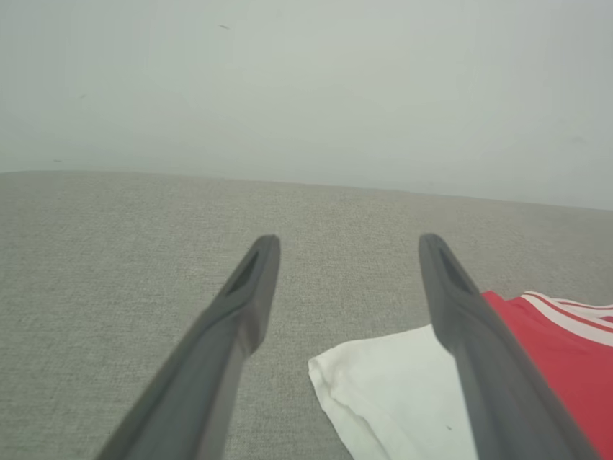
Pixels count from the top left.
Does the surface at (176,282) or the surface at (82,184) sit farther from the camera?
The surface at (82,184)
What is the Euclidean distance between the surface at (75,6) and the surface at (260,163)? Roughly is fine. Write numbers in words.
Thirty-two centimetres
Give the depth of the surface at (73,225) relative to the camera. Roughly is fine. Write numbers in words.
Thirty-four centimetres
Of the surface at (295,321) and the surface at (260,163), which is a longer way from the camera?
The surface at (260,163)
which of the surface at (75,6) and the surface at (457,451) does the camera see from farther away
The surface at (75,6)
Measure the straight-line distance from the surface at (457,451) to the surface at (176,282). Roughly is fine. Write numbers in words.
Twenty-two centimetres
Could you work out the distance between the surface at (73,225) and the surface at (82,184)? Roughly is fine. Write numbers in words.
Ten centimetres
